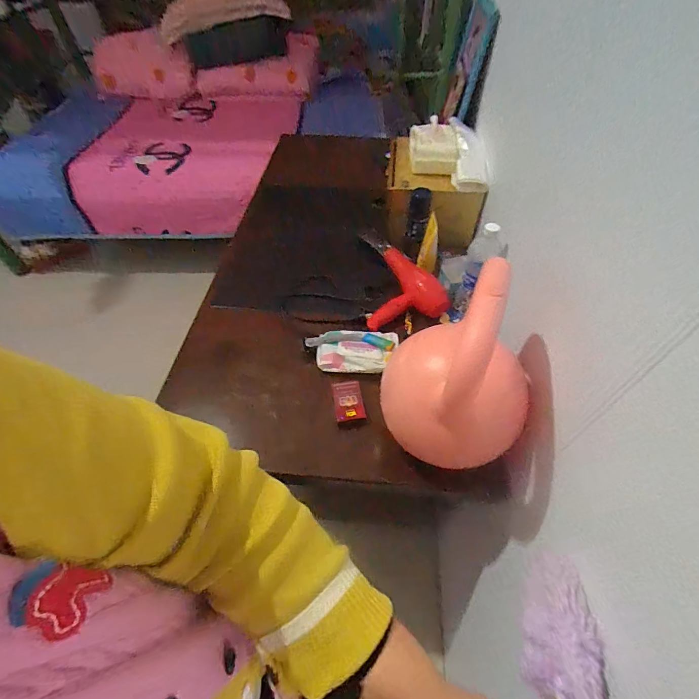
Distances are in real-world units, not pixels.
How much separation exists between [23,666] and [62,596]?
2.9cm

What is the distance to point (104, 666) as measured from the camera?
0.19 metres

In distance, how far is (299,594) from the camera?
0.27 meters

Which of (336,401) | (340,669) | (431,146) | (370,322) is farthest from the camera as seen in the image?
(431,146)

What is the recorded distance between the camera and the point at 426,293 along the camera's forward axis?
884 millimetres

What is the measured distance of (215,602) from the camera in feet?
0.93

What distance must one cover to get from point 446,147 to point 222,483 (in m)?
1.04

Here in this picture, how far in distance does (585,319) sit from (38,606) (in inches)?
48.11

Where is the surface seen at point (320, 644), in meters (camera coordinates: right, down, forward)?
(-0.021, 0.215, 0.272)

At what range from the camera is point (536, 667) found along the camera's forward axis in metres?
0.38

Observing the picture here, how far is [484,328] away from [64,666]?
443 mm

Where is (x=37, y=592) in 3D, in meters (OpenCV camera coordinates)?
(-0.131, 0.102, 0.157)

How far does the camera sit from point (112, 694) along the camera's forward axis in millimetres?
189

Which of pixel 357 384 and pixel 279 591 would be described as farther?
pixel 357 384

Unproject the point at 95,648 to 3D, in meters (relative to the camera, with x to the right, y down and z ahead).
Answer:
(-0.127, 0.149, 0.187)

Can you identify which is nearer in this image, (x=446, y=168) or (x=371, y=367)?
(x=371, y=367)

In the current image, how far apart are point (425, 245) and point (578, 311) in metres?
0.49

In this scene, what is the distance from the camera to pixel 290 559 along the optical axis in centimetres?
27.9

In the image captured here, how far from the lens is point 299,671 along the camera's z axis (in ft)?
0.89

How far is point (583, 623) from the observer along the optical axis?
39.4 cm

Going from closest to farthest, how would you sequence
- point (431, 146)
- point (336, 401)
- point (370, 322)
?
point (336, 401) → point (370, 322) → point (431, 146)

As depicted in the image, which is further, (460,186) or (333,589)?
(460,186)

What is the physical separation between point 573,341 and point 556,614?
33.22 inches
